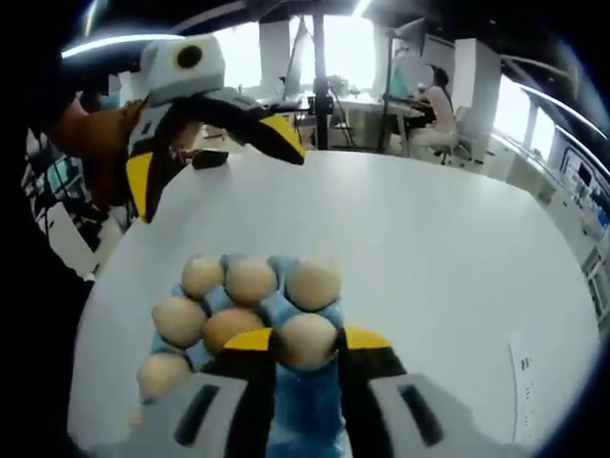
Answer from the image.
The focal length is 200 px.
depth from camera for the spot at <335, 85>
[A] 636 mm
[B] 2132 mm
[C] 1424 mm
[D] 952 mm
[B] 2132 mm
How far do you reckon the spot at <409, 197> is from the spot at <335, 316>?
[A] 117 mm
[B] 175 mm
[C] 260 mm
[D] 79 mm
[C] 260 mm
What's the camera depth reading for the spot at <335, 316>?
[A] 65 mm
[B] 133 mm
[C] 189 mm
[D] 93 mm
[B] 133 mm
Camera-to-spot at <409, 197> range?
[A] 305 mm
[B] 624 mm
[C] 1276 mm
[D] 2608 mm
[A] 305 mm
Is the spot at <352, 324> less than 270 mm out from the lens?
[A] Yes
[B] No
[A] Yes
